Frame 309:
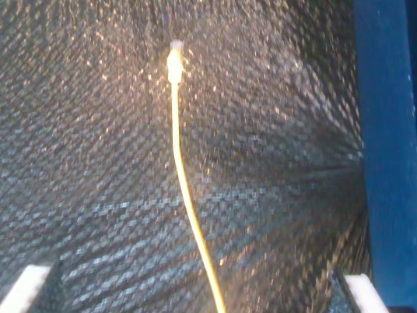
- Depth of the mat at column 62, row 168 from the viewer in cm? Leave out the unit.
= 42.7
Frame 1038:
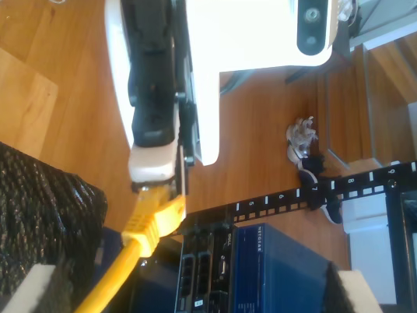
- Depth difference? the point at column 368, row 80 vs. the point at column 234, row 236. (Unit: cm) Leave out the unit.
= 282.6
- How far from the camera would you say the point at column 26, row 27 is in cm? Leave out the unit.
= 175.8
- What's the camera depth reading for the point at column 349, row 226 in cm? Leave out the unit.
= 319.1
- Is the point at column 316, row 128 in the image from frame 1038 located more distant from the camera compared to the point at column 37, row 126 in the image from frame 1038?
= yes
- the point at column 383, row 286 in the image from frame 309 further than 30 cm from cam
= yes
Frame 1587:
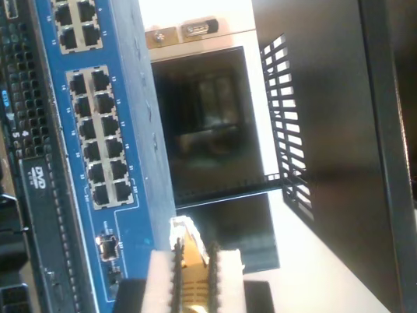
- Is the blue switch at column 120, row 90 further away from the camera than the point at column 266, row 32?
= no
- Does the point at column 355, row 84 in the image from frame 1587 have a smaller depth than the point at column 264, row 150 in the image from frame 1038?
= yes
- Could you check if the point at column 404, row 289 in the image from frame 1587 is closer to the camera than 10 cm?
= no
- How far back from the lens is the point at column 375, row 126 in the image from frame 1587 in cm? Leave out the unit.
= 30.4
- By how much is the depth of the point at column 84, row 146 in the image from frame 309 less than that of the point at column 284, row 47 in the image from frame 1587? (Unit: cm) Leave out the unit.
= 11.0
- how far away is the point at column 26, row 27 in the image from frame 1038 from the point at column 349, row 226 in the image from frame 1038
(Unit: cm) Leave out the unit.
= 235.7
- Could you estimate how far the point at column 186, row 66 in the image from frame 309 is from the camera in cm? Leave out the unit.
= 44.8
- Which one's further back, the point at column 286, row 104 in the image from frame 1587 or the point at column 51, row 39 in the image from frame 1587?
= point at column 286, row 104 in the image from frame 1587
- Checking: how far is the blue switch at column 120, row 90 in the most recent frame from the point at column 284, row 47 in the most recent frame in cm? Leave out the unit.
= 29.4
